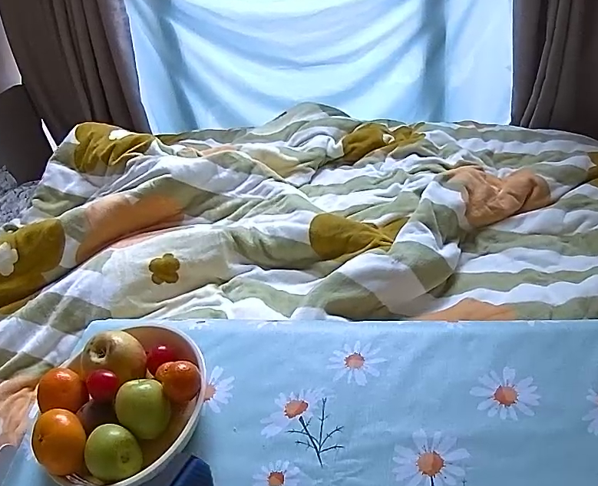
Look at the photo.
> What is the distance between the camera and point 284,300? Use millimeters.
791 mm
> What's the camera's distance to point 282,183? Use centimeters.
107 cm
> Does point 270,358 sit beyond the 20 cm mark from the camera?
Yes
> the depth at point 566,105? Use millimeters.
1256 mm
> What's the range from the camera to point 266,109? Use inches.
65 in
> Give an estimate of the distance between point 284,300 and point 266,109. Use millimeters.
1048 mm
